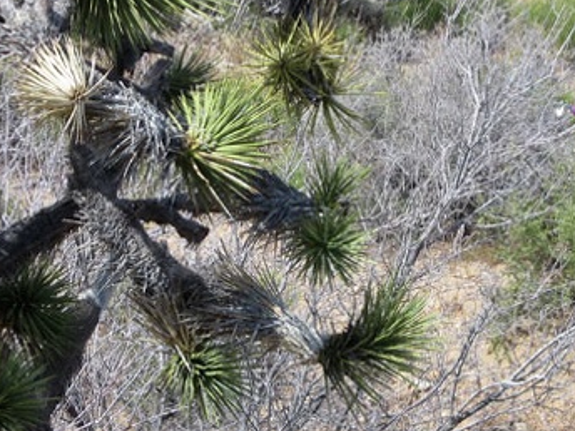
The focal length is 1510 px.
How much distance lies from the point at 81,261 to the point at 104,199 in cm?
319

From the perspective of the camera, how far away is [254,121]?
355 centimetres

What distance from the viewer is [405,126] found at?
442 inches

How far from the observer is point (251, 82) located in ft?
12.8

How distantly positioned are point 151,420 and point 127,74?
3312 millimetres

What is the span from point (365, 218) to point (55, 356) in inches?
199

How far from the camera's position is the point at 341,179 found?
4352 millimetres

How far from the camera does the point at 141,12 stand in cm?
361

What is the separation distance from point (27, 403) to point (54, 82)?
2.27ft

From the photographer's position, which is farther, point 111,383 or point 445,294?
point 445,294

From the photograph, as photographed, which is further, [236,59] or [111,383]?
[111,383]

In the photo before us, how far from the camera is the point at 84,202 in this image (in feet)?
11.7

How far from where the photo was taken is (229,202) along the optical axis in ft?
11.8

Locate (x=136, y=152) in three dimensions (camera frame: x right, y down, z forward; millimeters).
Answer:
(-342, -141, 3417)

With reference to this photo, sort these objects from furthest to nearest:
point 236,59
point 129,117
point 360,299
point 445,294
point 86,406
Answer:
point 445,294
point 360,299
point 86,406
point 236,59
point 129,117

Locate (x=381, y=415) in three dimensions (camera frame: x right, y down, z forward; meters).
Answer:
(0.47, 1.00, 7.56)

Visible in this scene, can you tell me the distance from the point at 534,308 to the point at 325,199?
7189 mm

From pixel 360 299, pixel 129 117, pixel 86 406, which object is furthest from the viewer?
pixel 360 299

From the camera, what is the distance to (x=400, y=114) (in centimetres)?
1177

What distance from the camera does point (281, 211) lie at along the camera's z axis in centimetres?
380

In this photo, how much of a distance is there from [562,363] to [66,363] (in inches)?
194

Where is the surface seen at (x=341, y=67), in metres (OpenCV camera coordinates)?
(0.15, -0.40, 4.15)
